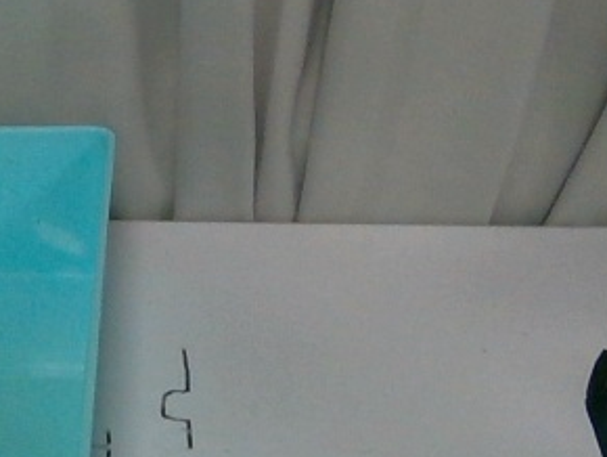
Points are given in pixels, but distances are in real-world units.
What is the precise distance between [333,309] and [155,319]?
0.353ft

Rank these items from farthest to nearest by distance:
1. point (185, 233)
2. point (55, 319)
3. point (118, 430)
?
point (185, 233) → point (55, 319) → point (118, 430)

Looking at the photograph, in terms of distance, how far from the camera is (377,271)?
0.553 metres

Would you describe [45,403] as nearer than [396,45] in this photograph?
Yes

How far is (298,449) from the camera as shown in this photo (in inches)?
16.61

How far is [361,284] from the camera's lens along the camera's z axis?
21.25 inches

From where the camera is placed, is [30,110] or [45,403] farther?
[30,110]

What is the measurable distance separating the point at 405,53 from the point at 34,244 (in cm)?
25.1

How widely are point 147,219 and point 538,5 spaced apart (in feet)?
0.921

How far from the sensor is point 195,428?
42.4 cm

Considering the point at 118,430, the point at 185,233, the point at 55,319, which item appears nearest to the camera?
the point at 118,430

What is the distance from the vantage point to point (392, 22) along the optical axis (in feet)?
1.623

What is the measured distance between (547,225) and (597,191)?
40mm

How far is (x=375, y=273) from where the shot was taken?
55.0cm

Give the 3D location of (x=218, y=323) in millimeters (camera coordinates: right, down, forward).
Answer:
(-50, 56, 492)

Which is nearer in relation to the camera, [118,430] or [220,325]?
[118,430]

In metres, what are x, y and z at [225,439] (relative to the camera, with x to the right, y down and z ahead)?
(-0.040, 0.105, 0.421)

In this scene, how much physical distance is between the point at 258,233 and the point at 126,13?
0.177 metres

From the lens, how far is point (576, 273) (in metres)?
0.576

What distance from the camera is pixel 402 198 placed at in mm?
585

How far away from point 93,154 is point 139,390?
135 millimetres

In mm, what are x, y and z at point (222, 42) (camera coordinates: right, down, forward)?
(-47, -108, 482)

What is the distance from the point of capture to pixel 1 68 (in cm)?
48.5
